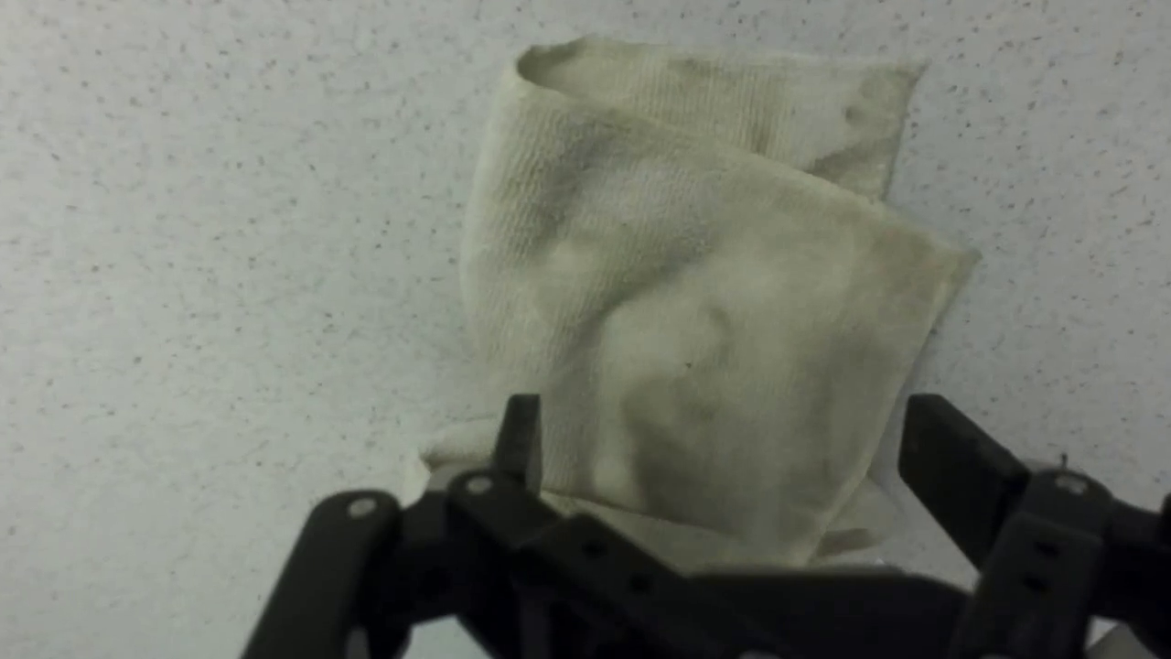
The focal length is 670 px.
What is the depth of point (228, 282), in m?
0.220
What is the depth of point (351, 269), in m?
0.216
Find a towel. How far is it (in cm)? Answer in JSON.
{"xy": [709, 294], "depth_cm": 21.2}
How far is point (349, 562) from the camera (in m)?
0.095
